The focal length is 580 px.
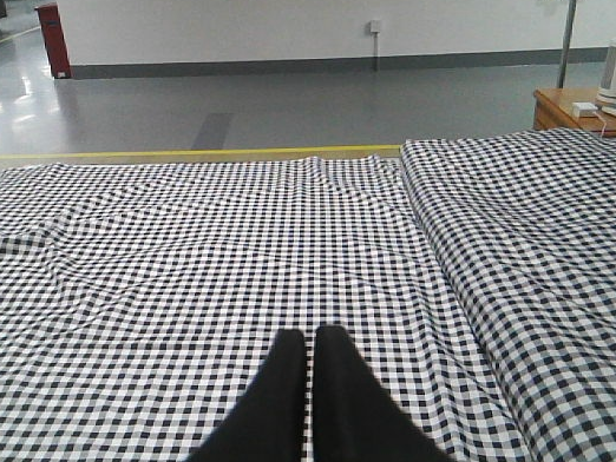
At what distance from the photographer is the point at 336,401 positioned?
0.287ft

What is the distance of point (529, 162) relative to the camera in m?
1.213

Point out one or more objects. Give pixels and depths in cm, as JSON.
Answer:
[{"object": "bed", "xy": [183, 259], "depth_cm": 105.4}, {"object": "side table", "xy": [557, 101], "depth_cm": 188.2}]

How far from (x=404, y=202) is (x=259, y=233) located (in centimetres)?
32.4

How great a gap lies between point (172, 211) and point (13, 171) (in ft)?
1.836

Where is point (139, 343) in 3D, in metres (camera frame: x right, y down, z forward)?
(-0.240, 0.161, 0.842)

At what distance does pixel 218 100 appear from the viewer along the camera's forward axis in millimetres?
4005

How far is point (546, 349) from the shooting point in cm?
68.8

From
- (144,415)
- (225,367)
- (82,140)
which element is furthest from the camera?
(82,140)

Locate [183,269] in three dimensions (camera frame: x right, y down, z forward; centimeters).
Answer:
(-21.8, 6.8, 102.8)

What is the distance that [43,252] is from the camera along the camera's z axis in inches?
43.65

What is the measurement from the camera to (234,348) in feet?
2.716

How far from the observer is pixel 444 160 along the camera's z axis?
50.66 inches

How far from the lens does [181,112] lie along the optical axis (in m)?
3.803

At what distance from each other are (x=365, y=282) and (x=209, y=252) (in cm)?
29.8

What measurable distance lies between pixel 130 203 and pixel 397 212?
1.908 ft

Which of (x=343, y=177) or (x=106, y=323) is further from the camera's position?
(x=343, y=177)

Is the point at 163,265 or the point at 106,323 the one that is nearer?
the point at 106,323
